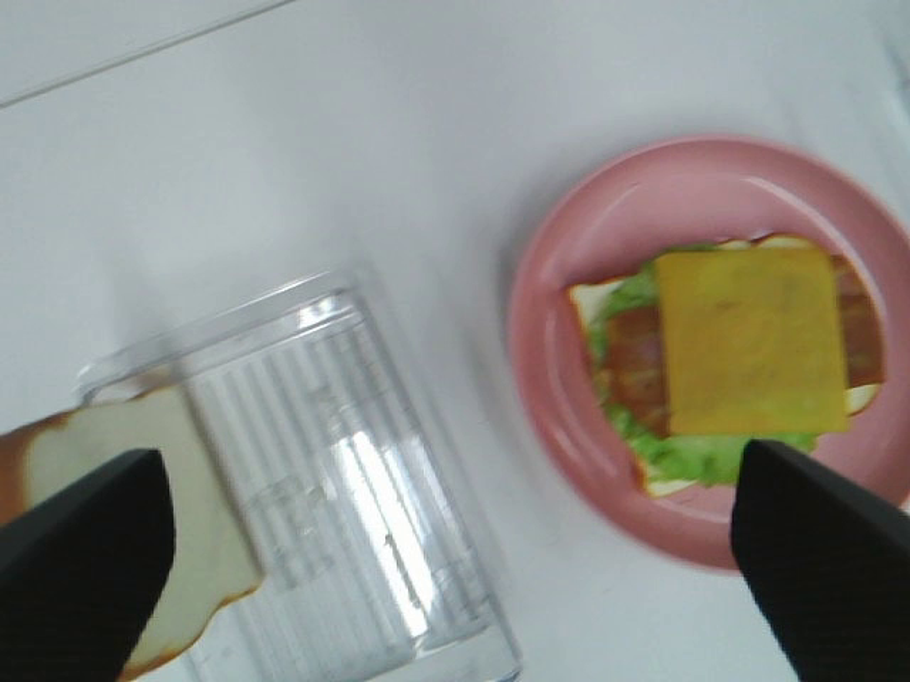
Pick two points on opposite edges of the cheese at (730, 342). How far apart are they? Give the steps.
Actual span: about 7.8 cm
Opposite edges: (664, 345), (840, 338)
Span in the image = sqrt((840 - 664)^2 + (345 - 338)^2) = 176 px
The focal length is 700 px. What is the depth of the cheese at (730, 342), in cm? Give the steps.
Distance = focal length * actual span / span in the image = 700 * 7.8 / 176 = 31.0 cm
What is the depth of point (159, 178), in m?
0.361
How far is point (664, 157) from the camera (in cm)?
34.3
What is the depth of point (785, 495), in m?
0.105
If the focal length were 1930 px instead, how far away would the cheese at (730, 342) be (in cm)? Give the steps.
Distance = focal length * actual span / span in the image = 1930 * 7.8 / 176 = 85.5 cm
